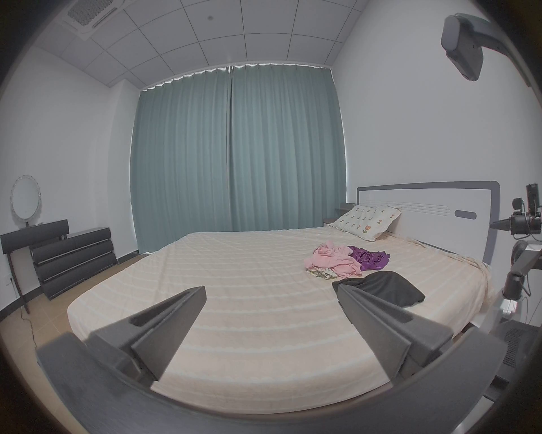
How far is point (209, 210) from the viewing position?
189.6 centimetres

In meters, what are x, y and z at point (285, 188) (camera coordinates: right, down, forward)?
(0.204, -0.372, 1.913)

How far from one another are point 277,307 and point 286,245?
654 millimetres

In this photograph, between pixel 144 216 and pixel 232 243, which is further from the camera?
pixel 144 216

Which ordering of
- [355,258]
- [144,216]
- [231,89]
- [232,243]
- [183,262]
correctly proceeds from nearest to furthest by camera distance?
1. [355,258]
2. [183,262]
3. [232,243]
4. [231,89]
5. [144,216]

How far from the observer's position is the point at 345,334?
0.304m

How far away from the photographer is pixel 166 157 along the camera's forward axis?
1.765 metres

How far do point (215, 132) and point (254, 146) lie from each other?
1.891 ft

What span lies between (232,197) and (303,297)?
5.326ft

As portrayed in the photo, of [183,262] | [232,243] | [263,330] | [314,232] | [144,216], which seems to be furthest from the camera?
[144,216]

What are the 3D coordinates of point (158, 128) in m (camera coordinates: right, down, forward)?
(-1.723, -1.365, 1.690)

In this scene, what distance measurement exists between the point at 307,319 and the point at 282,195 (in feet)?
5.422

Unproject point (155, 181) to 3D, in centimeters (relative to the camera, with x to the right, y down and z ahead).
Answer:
(-169.9, -53.1, 180.5)

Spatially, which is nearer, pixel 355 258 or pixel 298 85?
pixel 355 258

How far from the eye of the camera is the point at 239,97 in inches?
67.31

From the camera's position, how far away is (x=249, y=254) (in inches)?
37.00

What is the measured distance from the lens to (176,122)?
169.8 cm

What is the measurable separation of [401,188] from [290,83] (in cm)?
207.3

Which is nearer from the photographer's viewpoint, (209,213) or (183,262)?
(183,262)

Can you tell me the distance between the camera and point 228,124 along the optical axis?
1.758 metres

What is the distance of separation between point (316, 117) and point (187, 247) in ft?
7.387

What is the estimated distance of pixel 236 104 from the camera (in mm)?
1723

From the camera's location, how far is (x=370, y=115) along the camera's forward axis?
3.889ft
